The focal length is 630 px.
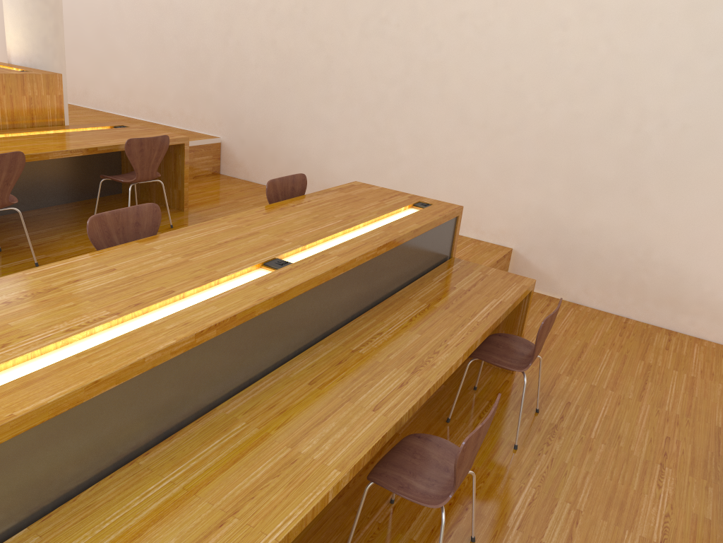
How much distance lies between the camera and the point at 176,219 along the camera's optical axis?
193 inches

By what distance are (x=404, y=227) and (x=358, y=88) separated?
2.67 meters

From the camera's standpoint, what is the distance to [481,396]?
138 inches

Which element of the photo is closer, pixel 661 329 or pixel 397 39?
pixel 661 329

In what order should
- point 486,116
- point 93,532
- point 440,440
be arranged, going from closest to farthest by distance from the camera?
point 93,532 → point 440,440 → point 486,116

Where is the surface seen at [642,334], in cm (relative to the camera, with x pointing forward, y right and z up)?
(457, 205, -46)

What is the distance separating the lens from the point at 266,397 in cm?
217

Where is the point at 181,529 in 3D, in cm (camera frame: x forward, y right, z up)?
(157, -45, -65)

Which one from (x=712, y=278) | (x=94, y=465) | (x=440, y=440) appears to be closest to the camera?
(x=94, y=465)

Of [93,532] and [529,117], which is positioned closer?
[93,532]

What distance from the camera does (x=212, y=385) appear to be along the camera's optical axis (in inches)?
81.2

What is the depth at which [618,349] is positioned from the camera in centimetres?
428

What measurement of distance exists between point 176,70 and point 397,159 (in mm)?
2664

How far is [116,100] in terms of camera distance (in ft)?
23.0

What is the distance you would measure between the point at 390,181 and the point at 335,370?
11.1 ft

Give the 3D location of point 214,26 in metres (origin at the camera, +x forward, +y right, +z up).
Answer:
(6.08, -1.43, 2.38)

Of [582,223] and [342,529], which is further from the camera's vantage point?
[582,223]

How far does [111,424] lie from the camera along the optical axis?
5.59 feet

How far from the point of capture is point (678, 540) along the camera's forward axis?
2599 mm

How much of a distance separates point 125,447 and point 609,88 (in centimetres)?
409

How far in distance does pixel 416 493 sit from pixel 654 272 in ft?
10.8

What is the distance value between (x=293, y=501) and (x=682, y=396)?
294 centimetres

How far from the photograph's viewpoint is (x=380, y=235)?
303 cm
